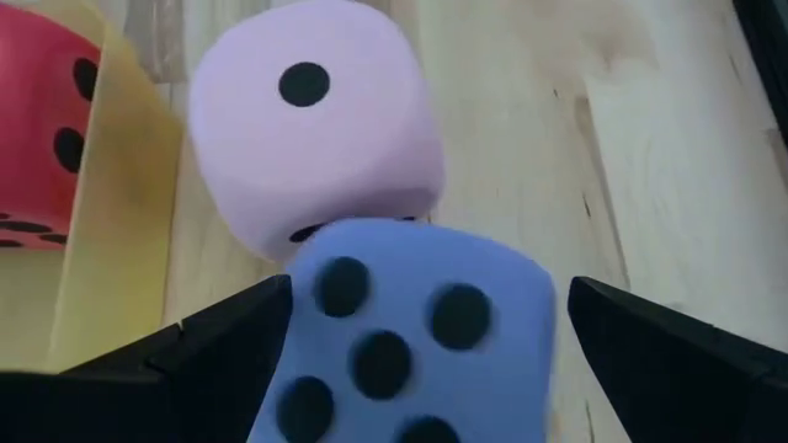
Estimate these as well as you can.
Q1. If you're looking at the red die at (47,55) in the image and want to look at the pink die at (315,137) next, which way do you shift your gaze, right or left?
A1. right

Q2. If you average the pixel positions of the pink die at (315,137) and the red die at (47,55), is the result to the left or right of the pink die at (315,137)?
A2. left

